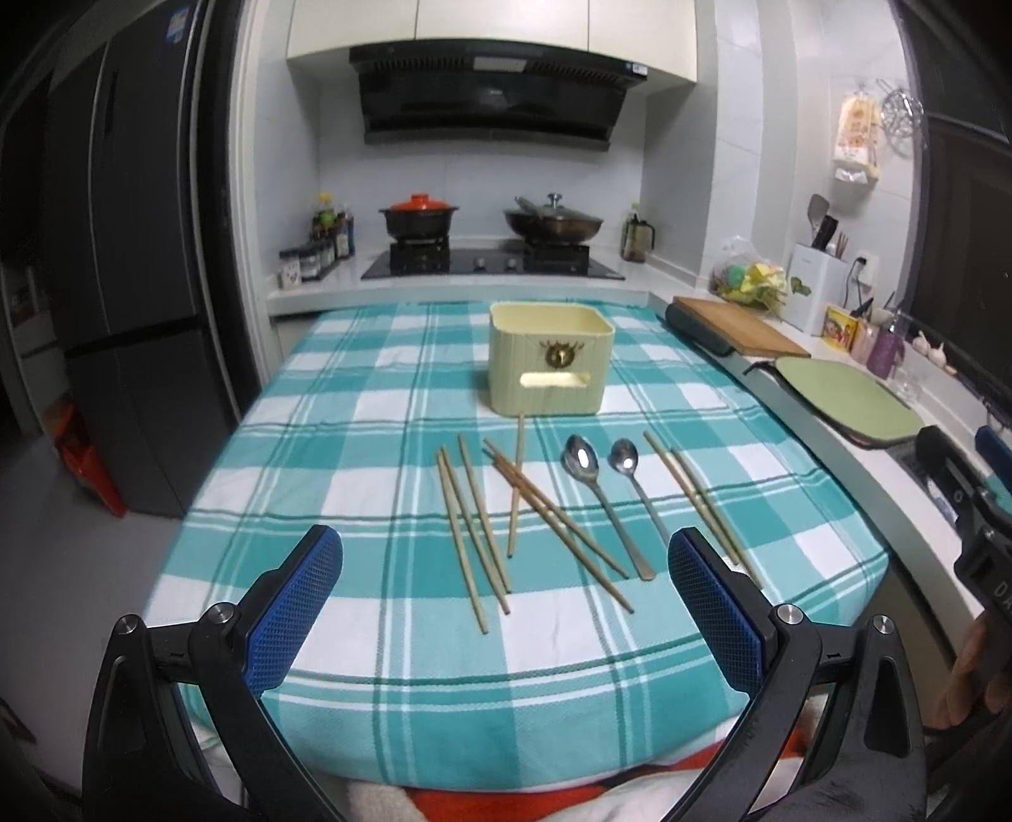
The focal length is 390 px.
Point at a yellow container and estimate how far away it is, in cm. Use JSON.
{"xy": [549, 352], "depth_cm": 48.7}
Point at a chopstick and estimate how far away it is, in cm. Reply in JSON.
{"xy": [444, 475], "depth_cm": 43.1}
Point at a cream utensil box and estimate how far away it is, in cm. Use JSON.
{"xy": [816, 278], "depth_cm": 76.4}
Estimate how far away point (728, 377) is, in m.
0.685
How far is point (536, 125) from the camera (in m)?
1.080
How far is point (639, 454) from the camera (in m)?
0.480
